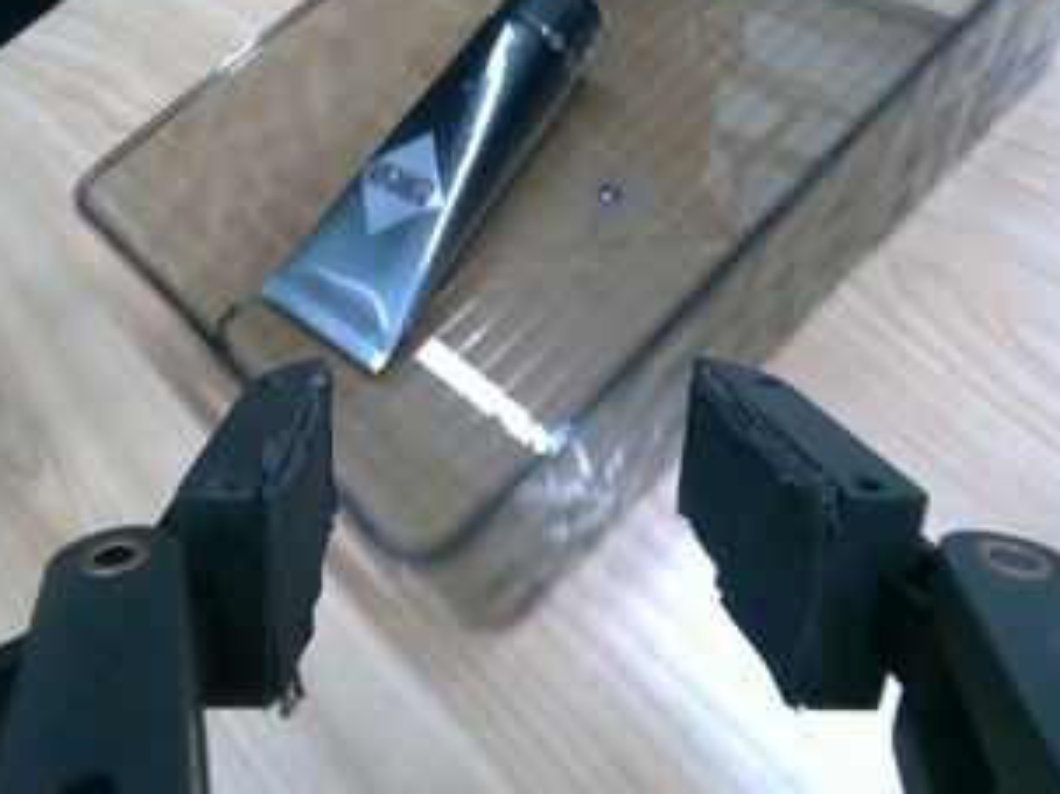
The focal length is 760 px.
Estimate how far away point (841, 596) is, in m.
0.072
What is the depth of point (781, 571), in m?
0.078
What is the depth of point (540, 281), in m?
0.247
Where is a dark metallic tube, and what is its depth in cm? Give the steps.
Location: (446, 166)
Edge pixels: (400, 127), (498, 195)
Size in the image = sqrt((498 - 400)^2 + (195 - 127)^2) = 119 px
Real size ≈ 4.0 cm
Distance = focal length * real size / size in the image = 760 * 4.0 / 119 = 25.5 cm
